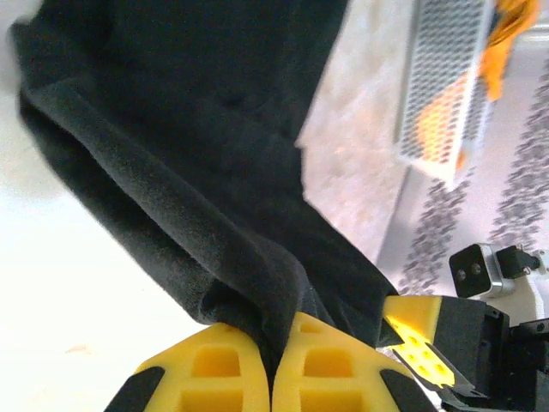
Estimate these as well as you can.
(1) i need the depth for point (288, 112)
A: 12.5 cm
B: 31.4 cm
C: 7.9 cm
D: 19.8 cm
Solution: B: 31.4 cm
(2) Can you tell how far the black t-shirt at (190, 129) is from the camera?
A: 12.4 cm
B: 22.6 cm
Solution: B: 22.6 cm
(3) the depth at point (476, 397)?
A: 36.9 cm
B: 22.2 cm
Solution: B: 22.2 cm
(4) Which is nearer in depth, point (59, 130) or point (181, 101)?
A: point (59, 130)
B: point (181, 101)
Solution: A: point (59, 130)
